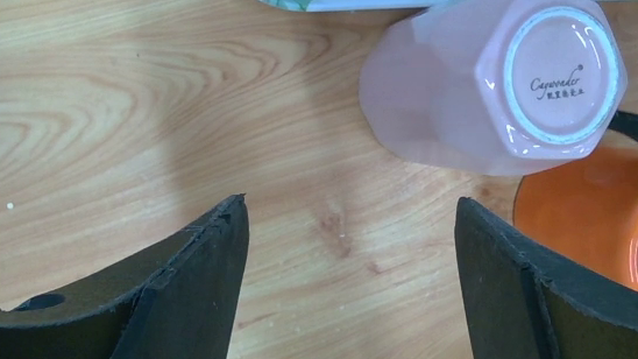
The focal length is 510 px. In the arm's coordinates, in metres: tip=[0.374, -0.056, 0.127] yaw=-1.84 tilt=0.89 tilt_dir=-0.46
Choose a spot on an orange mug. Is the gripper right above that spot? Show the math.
Orange mug: at (615, 209)
Going straight down, the gripper lands at: (297, 175)
Offset right in the picture ≈ 0.136 m
Offset up in the picture ≈ -0.010 m
Picture right, in the arm's axes = (cos(yaw), sin(yaw)) = (cos(-1.84), sin(-1.84)) = (-0.266, -0.964)
Picture up, in the arm's axes = (-sin(yaw), cos(yaw)) = (0.964, -0.266)
Move = offset right * picture right + offset up * picture up = 0.136 * (-0.266, -0.964) + (-0.010) * (0.964, -0.266) = (-0.046, -0.128) m
New position = tip + move = (0.374, -0.056) + (-0.046, -0.128) = (0.328, -0.184) m
Length of the move = sqrt((-0.046)^2 + (-0.128)^2) = 0.136 m
Lined up (within 0.02 m)? 0.136 >= 0.02, so no
